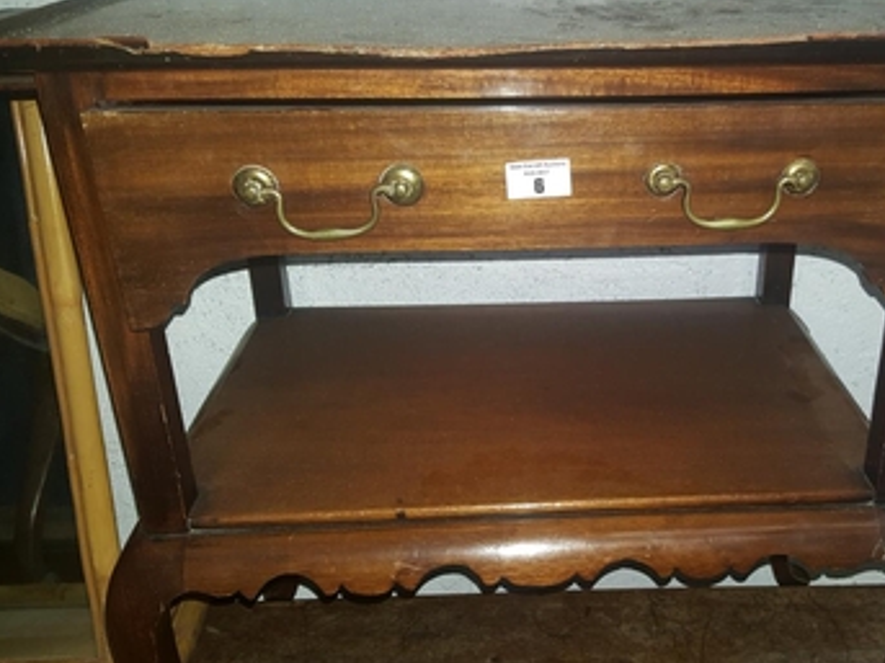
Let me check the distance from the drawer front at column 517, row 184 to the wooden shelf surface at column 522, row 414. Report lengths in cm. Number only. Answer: 21.4
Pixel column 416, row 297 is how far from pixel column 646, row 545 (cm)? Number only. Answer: 35.2
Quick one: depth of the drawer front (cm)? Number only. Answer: 62.6
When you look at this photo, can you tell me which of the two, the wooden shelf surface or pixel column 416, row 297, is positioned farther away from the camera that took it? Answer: pixel column 416, row 297
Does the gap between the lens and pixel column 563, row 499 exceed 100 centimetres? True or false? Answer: False.
